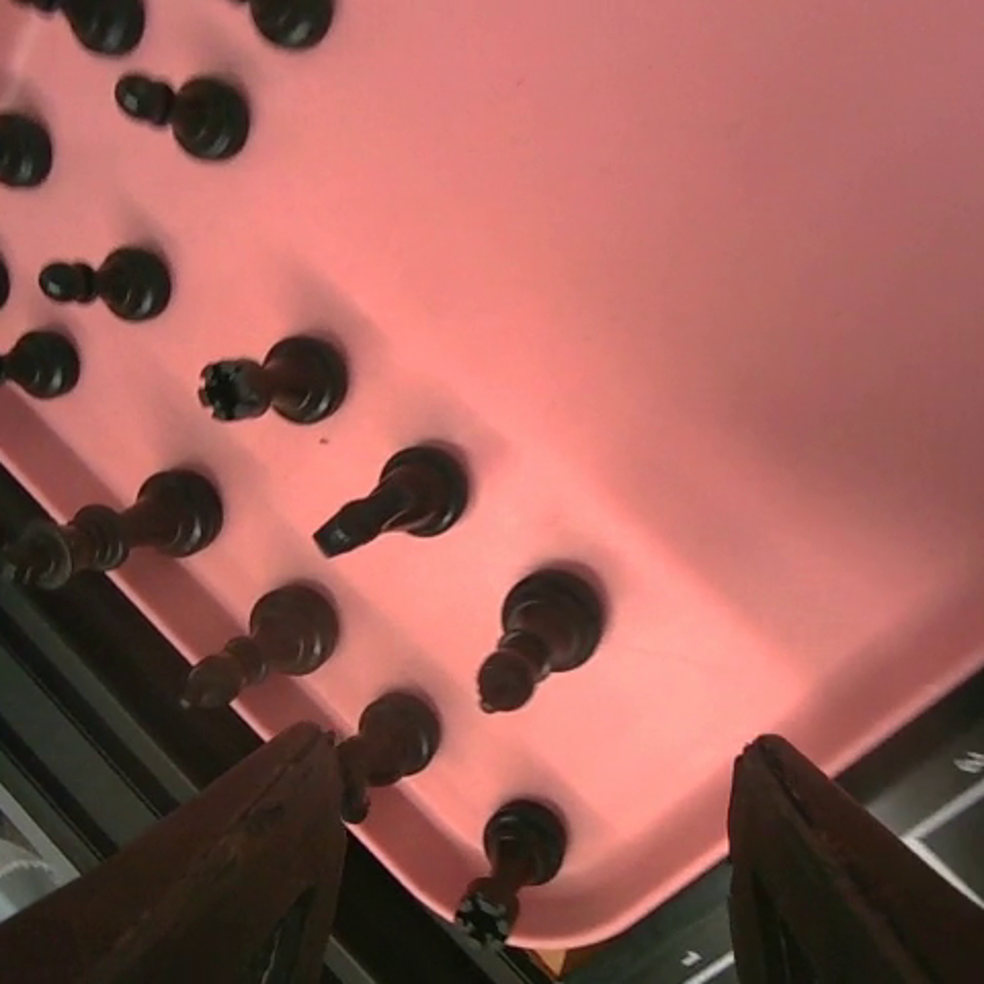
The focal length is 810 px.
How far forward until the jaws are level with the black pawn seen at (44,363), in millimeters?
98 millimeters
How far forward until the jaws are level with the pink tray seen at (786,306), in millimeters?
60 millimeters
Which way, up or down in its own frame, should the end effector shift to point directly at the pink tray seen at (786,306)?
Up
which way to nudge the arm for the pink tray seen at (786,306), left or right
Right
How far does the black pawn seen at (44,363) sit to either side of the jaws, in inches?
Left: 4.4 inches
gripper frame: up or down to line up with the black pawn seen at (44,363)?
Up
